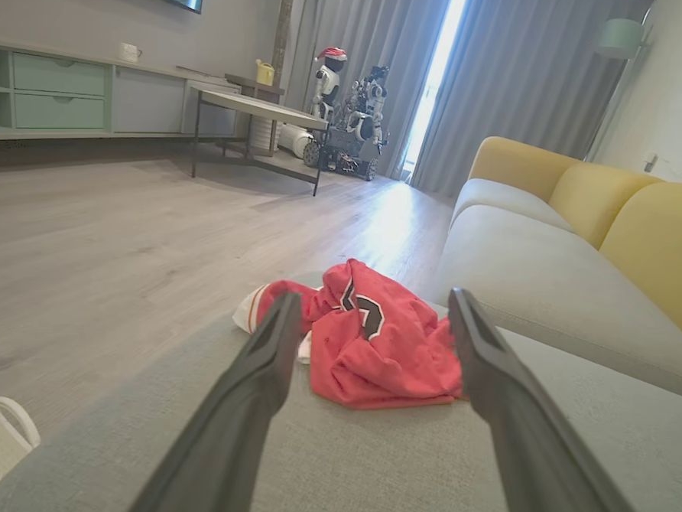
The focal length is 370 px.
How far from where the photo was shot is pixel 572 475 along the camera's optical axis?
0.052 meters

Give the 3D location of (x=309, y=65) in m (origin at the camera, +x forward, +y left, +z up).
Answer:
(3.897, 0.316, 1.942)

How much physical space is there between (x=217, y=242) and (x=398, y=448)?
4.276 ft

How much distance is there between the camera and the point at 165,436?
26.8 cm

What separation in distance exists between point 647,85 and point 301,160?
275.4cm

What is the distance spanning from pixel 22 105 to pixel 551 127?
3.717m

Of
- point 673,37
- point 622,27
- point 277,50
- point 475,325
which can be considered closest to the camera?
point 475,325

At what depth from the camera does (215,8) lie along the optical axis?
2.741 meters

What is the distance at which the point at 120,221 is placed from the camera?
1449mm

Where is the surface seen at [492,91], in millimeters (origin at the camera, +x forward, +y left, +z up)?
(3418, -1418, 1539)

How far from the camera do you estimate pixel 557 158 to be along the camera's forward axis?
263.2 centimetres

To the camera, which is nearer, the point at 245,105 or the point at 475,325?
the point at 475,325

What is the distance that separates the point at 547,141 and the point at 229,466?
399.3 cm

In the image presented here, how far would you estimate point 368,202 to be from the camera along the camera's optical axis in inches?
105.02

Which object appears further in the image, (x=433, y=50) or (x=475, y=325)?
(x=433, y=50)

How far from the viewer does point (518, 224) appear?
1326 millimetres

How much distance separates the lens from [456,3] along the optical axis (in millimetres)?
3352

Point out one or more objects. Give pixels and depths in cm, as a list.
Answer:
- side table [264, 108]: 200.1 cm
- garment [379, 345]: 31.7 cm
